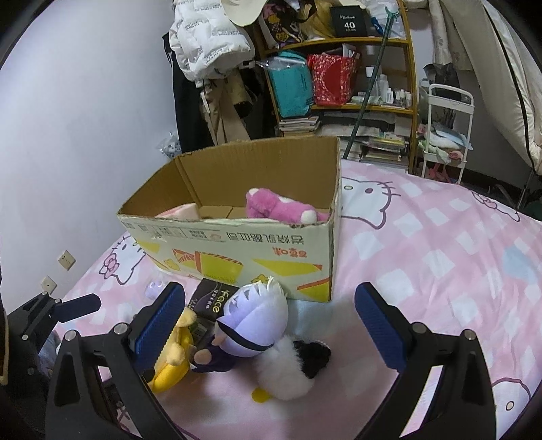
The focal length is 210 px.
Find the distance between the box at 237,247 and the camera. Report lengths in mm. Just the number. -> 160
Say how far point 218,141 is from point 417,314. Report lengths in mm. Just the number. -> 1122
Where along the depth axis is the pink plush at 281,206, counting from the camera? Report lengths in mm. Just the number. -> 224
